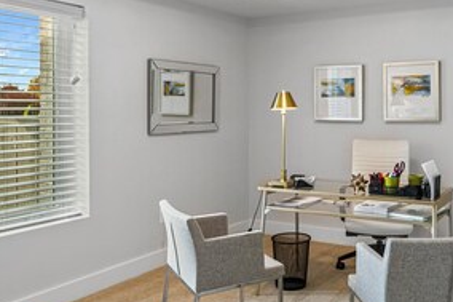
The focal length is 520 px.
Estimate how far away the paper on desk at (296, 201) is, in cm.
378.9
